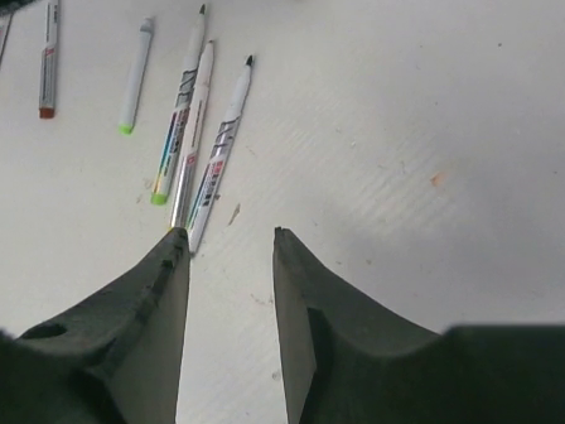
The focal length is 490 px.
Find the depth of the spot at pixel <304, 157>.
I'd estimate 29.2 centimetres.
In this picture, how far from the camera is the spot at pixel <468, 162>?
The camera is 26.2 centimetres from the spot at pixel <468, 162>.
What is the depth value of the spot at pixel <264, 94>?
Estimated at 30.2 centimetres.
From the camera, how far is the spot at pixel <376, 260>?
I'd estimate 27.7 centimetres.
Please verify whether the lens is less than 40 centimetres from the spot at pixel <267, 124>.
yes
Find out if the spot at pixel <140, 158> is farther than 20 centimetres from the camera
yes
